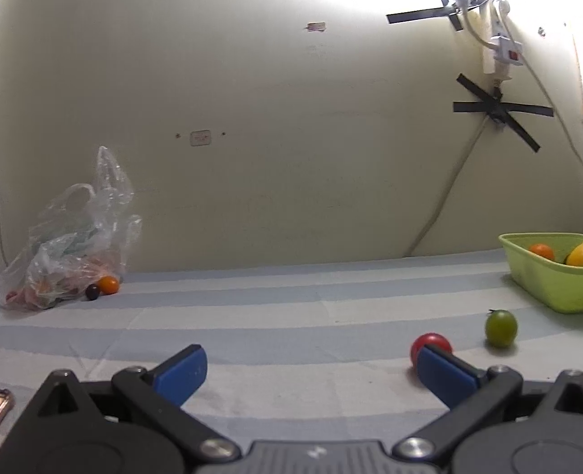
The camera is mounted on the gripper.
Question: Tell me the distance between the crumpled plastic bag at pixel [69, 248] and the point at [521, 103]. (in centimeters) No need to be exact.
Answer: 81 cm

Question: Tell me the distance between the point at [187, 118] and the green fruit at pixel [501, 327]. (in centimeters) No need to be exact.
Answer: 52 cm

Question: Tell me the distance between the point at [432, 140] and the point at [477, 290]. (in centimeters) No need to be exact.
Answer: 28 cm

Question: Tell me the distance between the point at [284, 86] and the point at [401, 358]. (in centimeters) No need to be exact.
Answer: 43 cm

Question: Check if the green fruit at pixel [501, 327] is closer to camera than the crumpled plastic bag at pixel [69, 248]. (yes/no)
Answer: yes

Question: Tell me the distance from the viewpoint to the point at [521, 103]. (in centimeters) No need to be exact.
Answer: 48 cm

